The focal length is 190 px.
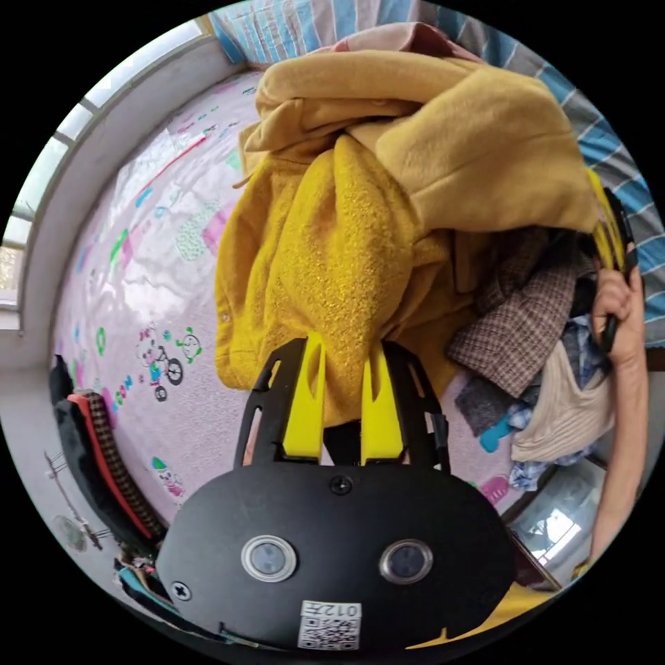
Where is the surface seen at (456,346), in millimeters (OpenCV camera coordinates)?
(188, 11, 267)

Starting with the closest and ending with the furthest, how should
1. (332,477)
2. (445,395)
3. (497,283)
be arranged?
(332,477), (497,283), (445,395)

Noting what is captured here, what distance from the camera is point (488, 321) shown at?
236 millimetres

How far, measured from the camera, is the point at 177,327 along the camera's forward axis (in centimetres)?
32.1

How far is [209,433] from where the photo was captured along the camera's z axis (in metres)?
0.32

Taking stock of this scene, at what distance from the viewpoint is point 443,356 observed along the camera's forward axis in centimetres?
29.0

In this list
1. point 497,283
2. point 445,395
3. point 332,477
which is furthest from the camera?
point 445,395

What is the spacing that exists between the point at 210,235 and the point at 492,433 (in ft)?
2.31

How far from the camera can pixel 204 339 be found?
1.041ft

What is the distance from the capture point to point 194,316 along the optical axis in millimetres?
319

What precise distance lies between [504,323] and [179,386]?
586mm

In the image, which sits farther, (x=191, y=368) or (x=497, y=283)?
(x=191, y=368)

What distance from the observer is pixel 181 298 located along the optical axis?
12.64 inches

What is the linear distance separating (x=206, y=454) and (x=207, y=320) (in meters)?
0.28

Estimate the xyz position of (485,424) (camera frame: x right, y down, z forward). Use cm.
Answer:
(28.8, 16.3, 28.5)

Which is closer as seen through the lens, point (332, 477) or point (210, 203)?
point (332, 477)

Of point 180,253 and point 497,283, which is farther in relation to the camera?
point 180,253

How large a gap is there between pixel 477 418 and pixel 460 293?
0.760 ft

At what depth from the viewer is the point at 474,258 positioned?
0.850 ft

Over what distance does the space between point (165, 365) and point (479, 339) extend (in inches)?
22.87

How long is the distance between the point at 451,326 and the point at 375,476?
0.31 m

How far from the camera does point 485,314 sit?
251mm

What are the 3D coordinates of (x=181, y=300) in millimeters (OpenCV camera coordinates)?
(-309, -79, 321)
